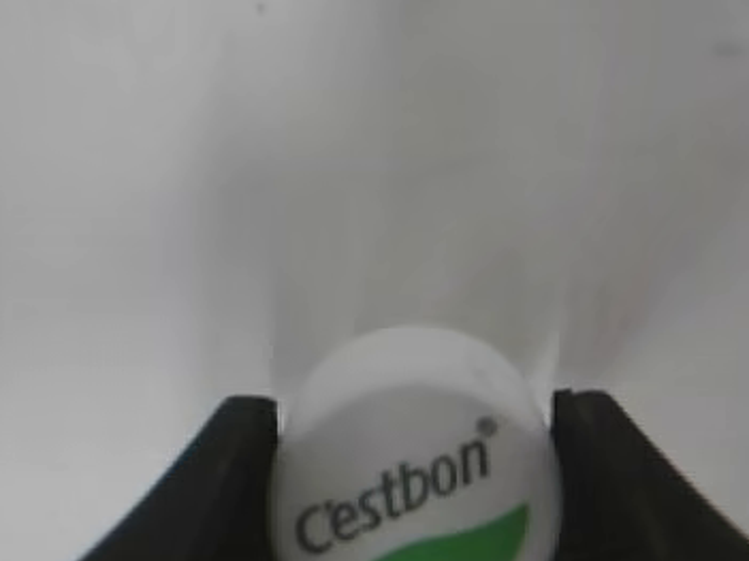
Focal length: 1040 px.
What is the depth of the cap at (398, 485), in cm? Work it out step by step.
Real size ≈ 2.9 cm
Edge pixels: (274, 485), (558, 485)
Size in the image = 558 − 274 = 284 px
Distance from the camera = focal length × real size ÷ size in the image = 1040 × 2.9 ÷ 284 = 10.6 cm
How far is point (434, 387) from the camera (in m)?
0.107
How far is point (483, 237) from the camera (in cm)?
12.6
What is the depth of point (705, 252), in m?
0.126
